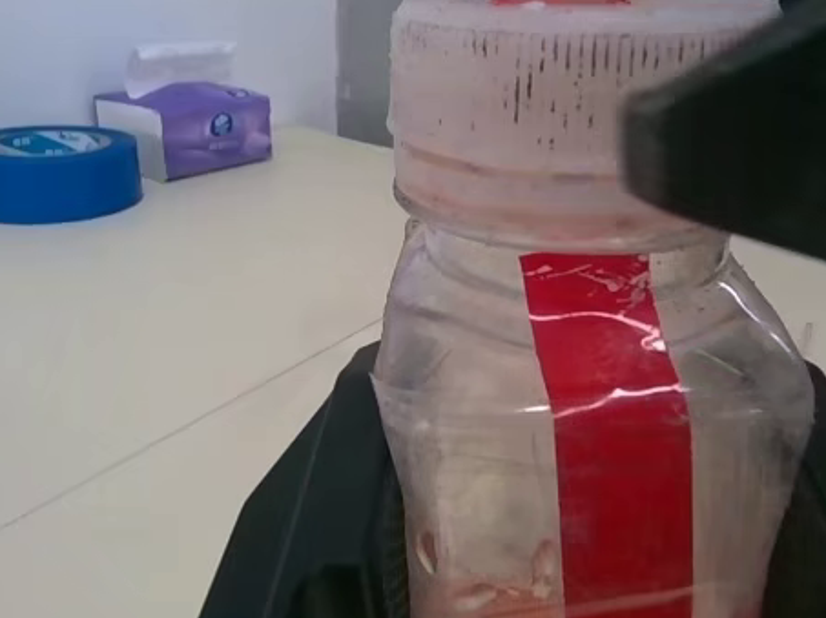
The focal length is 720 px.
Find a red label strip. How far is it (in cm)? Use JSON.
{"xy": [611, 380], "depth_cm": 6.0}
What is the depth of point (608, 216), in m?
0.06
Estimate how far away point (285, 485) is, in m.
0.07
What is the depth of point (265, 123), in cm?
66.4
